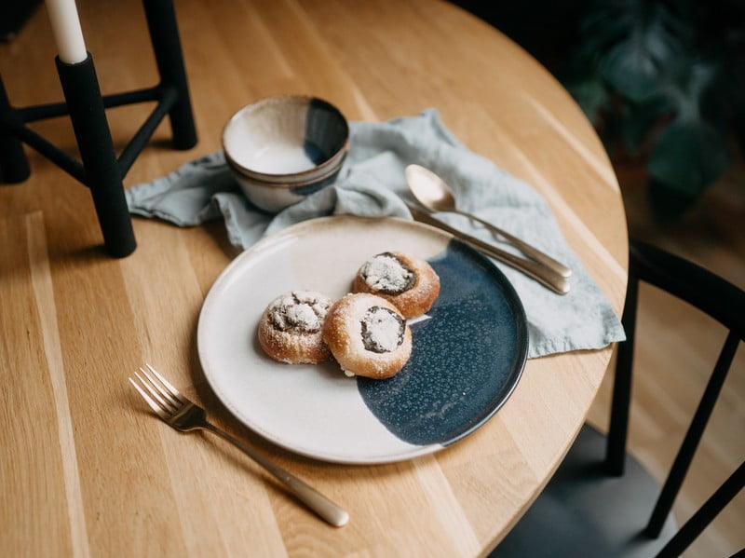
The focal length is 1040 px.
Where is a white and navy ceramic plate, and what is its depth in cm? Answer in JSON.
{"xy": [365, 407], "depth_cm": 77.4}
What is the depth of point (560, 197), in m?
0.96
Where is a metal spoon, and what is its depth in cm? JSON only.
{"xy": [447, 204], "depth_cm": 94.2}
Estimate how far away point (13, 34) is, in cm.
116.3
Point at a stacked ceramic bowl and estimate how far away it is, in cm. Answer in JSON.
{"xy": [285, 149], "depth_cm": 98.0}
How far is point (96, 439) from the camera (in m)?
0.77
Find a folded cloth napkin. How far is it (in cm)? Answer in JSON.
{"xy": [386, 195], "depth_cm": 91.6}
